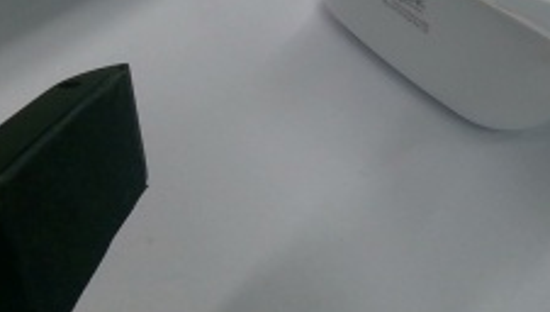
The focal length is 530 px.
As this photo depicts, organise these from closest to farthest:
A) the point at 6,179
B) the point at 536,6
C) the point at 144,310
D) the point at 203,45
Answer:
the point at 6,179 < the point at 536,6 < the point at 144,310 < the point at 203,45

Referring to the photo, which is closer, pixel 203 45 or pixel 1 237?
pixel 1 237

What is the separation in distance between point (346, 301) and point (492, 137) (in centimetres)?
7.7

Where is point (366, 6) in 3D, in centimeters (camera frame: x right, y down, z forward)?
(3.2, -5.2, 17.8)

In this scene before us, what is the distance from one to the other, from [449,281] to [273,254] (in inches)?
1.99

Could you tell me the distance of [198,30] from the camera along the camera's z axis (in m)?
0.204

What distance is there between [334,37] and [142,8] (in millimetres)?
77

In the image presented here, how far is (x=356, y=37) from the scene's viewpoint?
20.3 cm

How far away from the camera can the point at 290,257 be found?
0.509 feet

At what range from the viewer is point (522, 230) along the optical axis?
158mm

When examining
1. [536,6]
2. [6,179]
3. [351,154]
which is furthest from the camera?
[351,154]

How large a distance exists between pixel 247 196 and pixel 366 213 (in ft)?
0.121

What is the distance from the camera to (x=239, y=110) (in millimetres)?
183

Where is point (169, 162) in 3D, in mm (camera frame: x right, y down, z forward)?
(-33, 2, 173)

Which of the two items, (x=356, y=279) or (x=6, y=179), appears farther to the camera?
(x=356, y=279)

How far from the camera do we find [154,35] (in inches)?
7.99

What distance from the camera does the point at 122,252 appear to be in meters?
0.157

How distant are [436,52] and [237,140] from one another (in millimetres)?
72

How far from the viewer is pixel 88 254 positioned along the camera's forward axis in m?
0.091

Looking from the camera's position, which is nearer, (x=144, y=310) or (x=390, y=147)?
(x=144, y=310)

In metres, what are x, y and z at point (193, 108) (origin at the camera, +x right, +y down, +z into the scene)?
(-0.027, -0.017, 0.184)

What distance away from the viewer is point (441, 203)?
16.3 centimetres

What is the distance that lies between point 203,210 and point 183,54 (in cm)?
6.5
